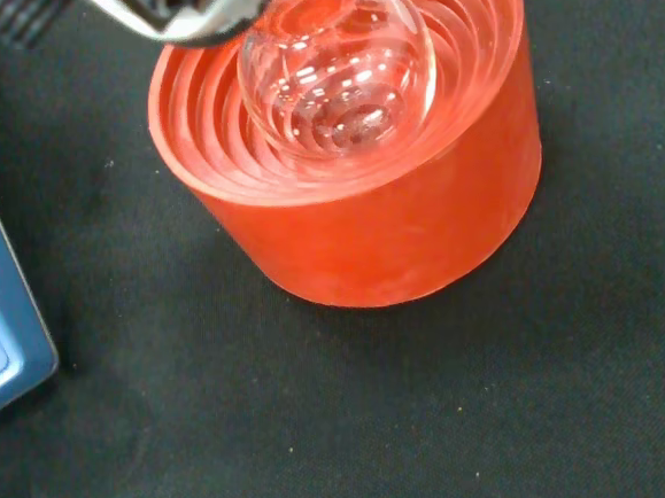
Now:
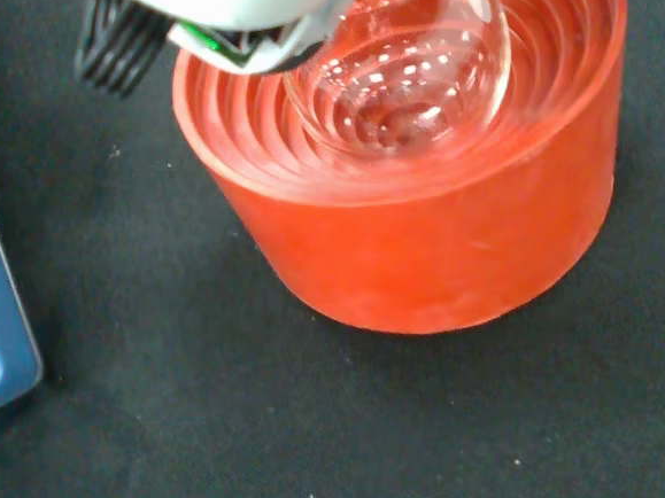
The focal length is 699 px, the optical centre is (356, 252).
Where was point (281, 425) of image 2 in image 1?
[264, 392]
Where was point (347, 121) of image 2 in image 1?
[296, 131]
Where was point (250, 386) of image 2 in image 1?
[237, 361]
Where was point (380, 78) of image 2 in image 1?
[322, 92]
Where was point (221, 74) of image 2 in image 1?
[189, 93]
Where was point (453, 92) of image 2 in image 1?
[391, 94]
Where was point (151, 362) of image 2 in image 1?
[151, 346]
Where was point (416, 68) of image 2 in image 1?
[352, 81]
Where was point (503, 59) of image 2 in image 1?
[428, 65]
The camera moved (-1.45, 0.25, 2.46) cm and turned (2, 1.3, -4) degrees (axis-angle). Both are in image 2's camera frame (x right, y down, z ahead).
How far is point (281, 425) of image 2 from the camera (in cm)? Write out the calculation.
Match in image 1: (264, 392)
Lens distortion: small
With the camera's turn undone = (264, 392) rotated by (-2, -1.3, 4) degrees = (237, 411)
Shift in x = 237 - 281 = -44 px
Pixels from centre = 237 - 356 = -119 px
Depth = (focal length × move right - pixels from centre × move ahead) / shift = (699 × (-1.45) - (-119) × 2.46) / (-44) = (-1013.55 - (-292.74)) / (-44) = -720.81 / (-44) = 16.4 cm
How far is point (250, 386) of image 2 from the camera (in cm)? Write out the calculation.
Match in image 1: (237, 361)
Lens distortion: small
With the camera's turn undone = (237, 361) rotated by (-2, -1.3, 4) degrees = (212, 377)
Shift in x = 212 - 250 = -38 px
Pixels from centre = 212 - 356 = -144 px
Depth = (focal length × move right - pixels from centre × move ahead) / shift = (699 × (-1.45) - (-144) × 2.46) / (-38) = (-1013.55 - (-354.24)) / (-38) = -659.31 / (-38) = 17.4 cm
